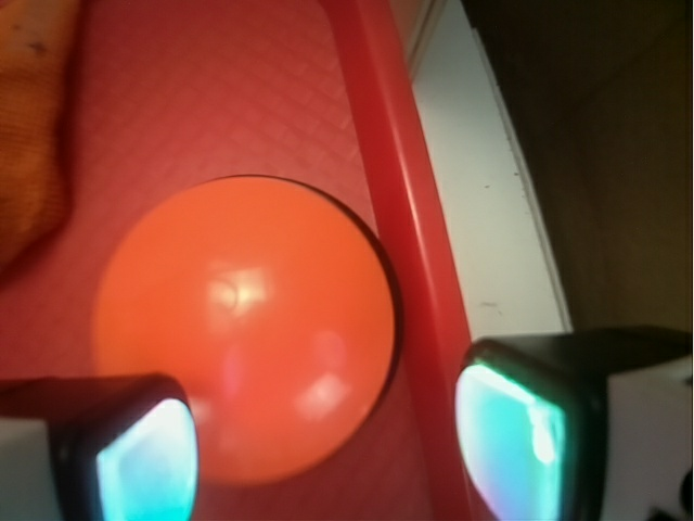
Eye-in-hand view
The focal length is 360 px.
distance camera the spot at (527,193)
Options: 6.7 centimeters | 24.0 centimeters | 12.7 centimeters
12.7 centimeters
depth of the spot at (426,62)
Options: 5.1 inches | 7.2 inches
5.1 inches
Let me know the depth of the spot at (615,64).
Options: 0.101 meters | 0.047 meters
0.101 meters
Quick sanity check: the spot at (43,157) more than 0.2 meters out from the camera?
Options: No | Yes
No
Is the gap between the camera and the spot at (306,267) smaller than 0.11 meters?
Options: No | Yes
Yes
